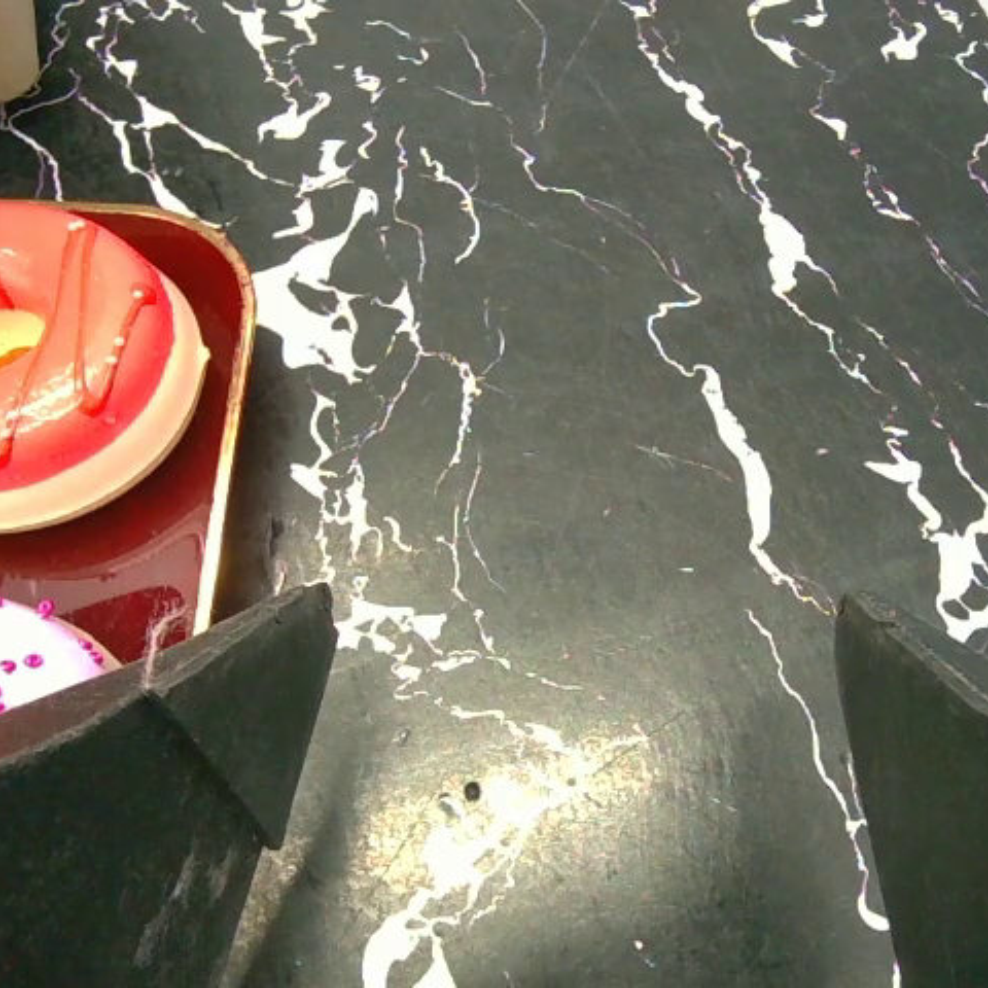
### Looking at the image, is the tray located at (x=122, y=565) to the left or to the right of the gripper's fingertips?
Left

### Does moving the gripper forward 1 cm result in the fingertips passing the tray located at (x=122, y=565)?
No

